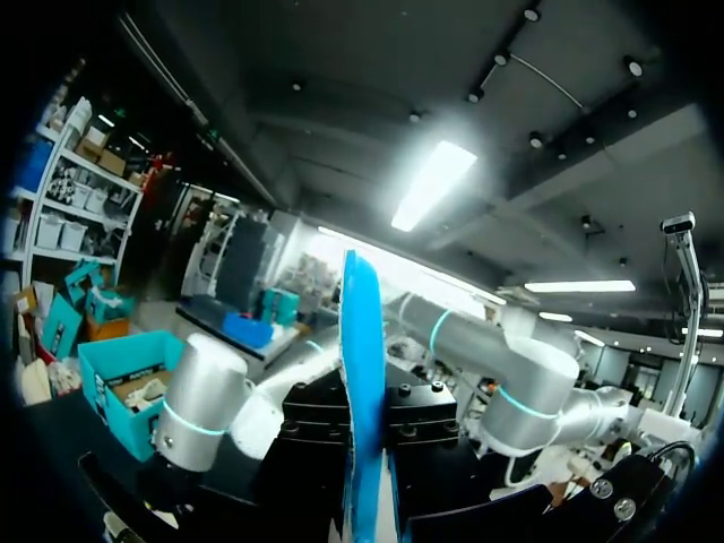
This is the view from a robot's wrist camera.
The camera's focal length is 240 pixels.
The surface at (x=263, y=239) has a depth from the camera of 1.76 metres.
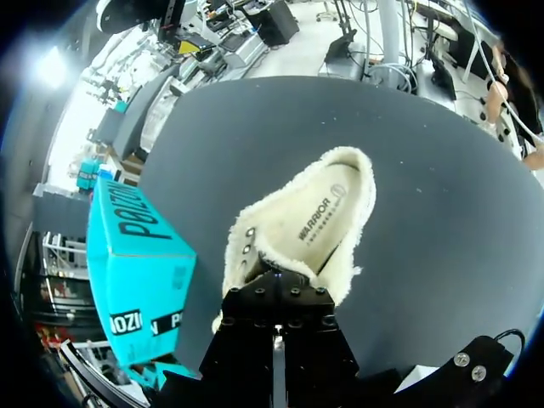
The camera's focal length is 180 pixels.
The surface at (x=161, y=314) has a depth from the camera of 0.23 metres.
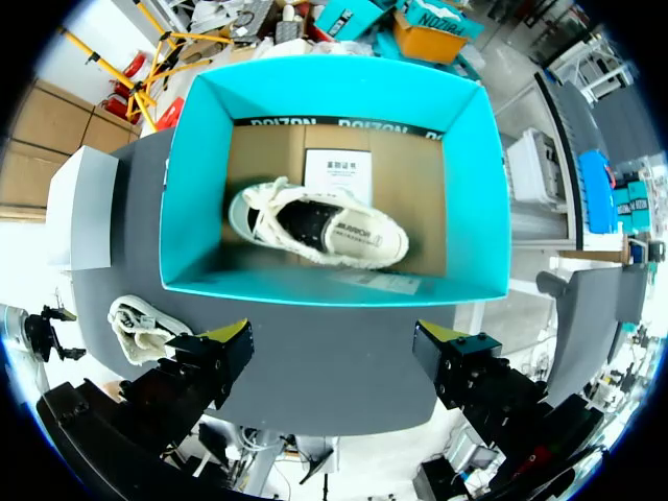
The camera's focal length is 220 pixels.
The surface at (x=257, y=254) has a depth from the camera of 0.34 metres.
